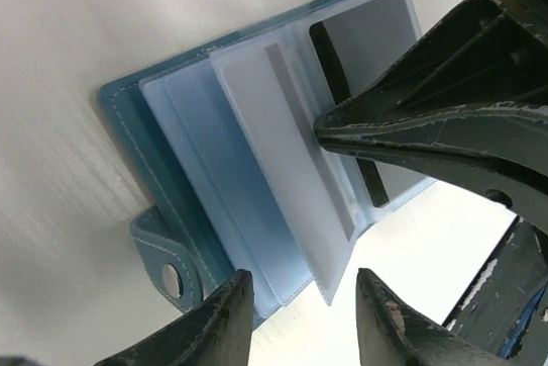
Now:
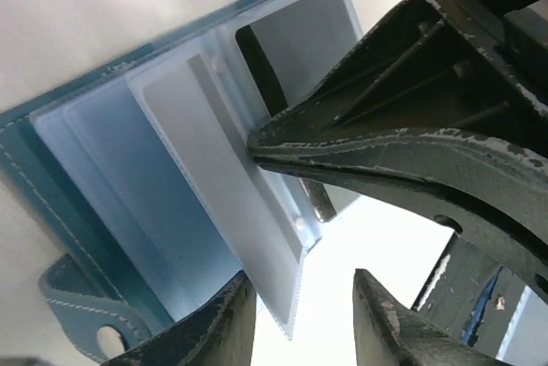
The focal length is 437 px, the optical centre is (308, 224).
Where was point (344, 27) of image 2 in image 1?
[406, 27]
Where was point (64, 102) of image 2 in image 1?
[165, 74]
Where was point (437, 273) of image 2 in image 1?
[483, 276]
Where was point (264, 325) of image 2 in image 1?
[310, 294]
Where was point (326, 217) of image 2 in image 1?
[379, 203]
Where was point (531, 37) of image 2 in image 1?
out of view
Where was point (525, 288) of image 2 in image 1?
out of view
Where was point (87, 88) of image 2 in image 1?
[184, 64]
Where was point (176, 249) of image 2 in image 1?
[244, 212]
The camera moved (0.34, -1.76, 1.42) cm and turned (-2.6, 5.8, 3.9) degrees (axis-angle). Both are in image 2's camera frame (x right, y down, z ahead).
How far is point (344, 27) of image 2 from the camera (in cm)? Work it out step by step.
Same point in image 1: (406, 27)
Lens distortion: small
Corrected for the turn = (406, 27) rotated by (2.6, -5.8, -3.9) degrees = (348, 1)
Parallax in y = 1 - 27 = -26 px
Pixels from centre = 1 - 224 = -223 px
Depth = (focal length × move down - pixels from centre × move ahead) / parallax = (437 × (-1.76) - (-223) × 1.42) / (-26) = (-769.12 - (-316.66)) / (-26) = -452.46 / (-26) = 17.4 cm
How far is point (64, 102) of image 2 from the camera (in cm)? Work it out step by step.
Same point in image 1: (165, 74)
Lens distortion: small
Corrected for the turn = (165, 74) rotated by (2.6, -5.8, -3.9) degrees = (100, 57)
Parallax in y = 57 - 102 = -45 px
Pixels from centre = 57 - 224 = -167 px
Depth = (focal length × move down - pixels from centre × move ahead) / parallax = (437 × (-1.76) - (-167) × 1.42) / (-45) = (-769.12 - (-237.14)) / (-45) = -531.98 / (-45) = 11.8 cm
